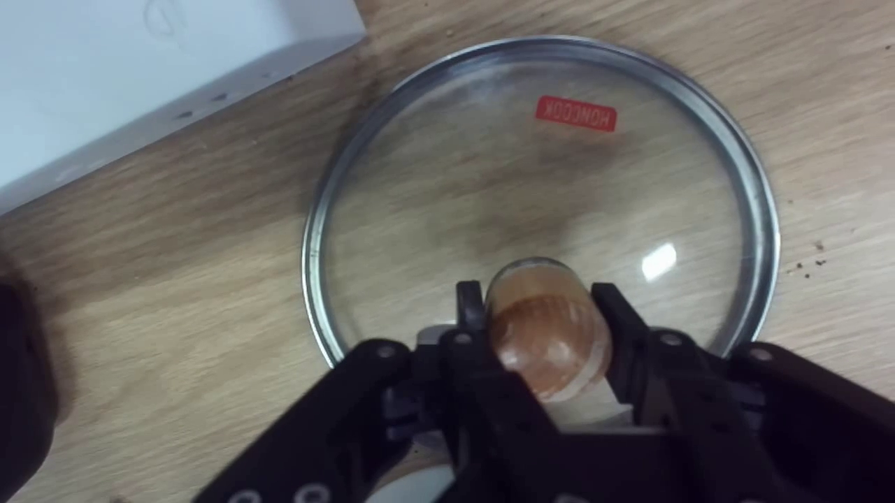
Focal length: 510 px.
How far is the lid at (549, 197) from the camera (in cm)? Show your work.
Physical size: about 16.4 cm
Edges: (314, 204), (768, 191)
Apparent size = sqrt((768 - 314)^2 + (204 - 191)^2) = 454 px
Depth = focal length * physical size / apparent size = 510 * 16.4 / 454 = 18.4 cm
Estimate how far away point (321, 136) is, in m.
0.193
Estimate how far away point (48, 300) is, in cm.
22.7
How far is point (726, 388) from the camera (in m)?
0.100
